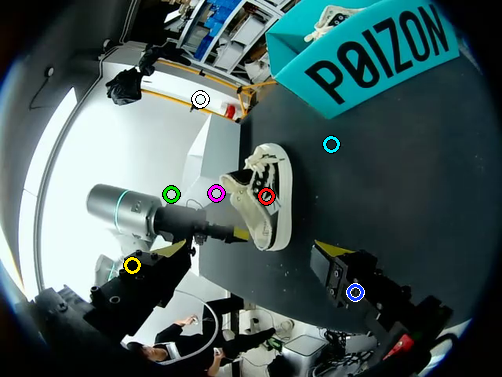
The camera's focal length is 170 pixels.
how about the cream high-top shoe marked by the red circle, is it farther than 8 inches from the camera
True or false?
True.
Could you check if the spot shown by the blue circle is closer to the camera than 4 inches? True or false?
True.
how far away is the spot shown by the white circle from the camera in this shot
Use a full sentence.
The distance from the camera to the spot shown by the white circle is 85.1 inches.
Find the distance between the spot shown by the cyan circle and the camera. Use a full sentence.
The scene depth at the spot shown by the cyan circle is 11.5 inches.
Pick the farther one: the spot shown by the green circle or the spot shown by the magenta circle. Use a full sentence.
Of the spot shown by the green circle and the spot shown by the magenta circle, the one sitting further away is the spot shown by the green circle.
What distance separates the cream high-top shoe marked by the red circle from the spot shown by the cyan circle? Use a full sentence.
The estimated distance from the spot shown by the cyan circle to the cream high-top shoe marked by the red circle is 6.6 inches.
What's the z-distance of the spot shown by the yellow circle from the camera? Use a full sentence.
Looking through the camera, the spot shown by the yellow circle is about 2.4 inches away.
